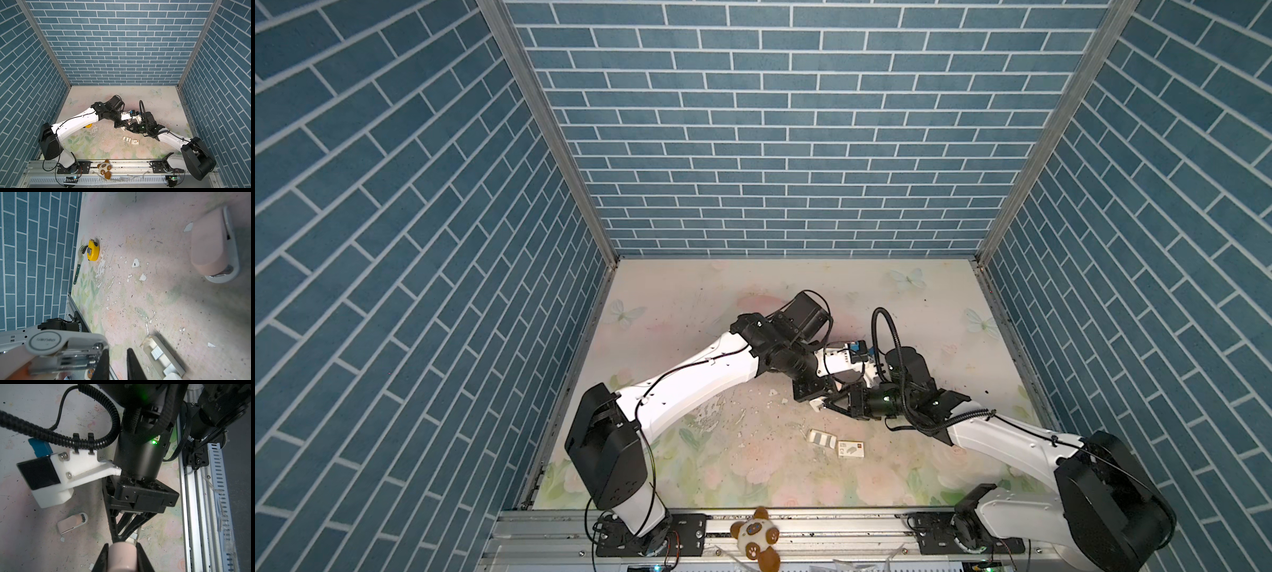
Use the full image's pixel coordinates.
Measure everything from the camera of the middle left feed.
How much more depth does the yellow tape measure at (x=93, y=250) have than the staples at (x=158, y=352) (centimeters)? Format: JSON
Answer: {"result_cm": 17.7}
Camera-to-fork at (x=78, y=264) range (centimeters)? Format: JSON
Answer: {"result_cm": 50.0}
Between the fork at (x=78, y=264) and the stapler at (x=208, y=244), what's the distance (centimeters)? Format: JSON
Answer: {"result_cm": 49.7}
